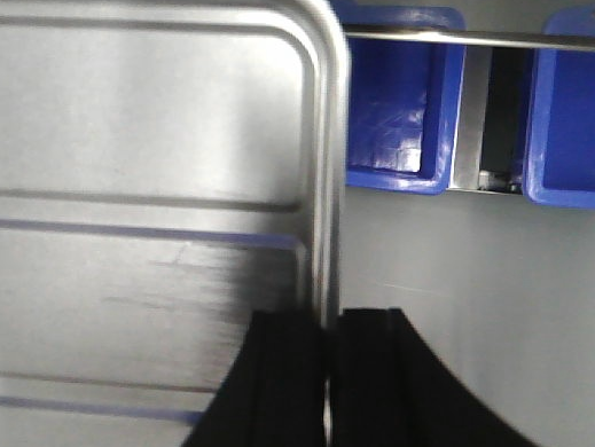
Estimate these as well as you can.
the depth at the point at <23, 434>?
155 mm
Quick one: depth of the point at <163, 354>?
143 mm
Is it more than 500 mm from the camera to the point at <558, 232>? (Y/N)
Y
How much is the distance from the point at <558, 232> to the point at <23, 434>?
868 mm
